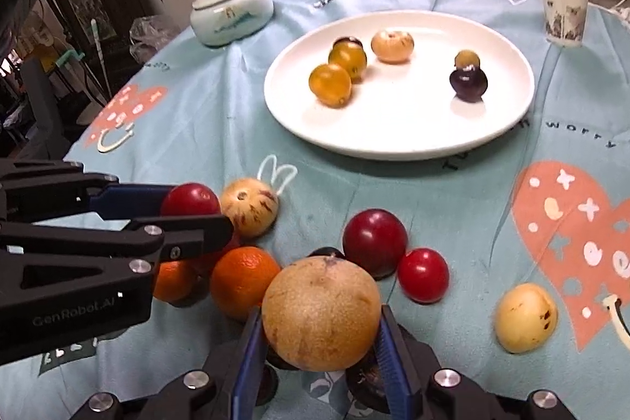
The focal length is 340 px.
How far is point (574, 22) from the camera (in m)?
0.260
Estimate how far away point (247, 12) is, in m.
0.412
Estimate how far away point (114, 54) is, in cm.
127.6
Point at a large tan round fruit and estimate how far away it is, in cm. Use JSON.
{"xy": [322, 304], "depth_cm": 9.8}
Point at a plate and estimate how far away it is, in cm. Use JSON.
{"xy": [404, 112], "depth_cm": 27.4}
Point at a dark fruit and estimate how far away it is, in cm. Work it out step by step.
Pixel: (374, 237)
Edge pixels: (348, 222), (401, 258)
Size in the image = sqrt((401 - 348)^2 + (258 - 222)^2) = 64 px
Physical size ≈ 3.8 cm
Depth = focal length * physical size / size in the image = 340 * 3.8 / 64 = 20.2 cm
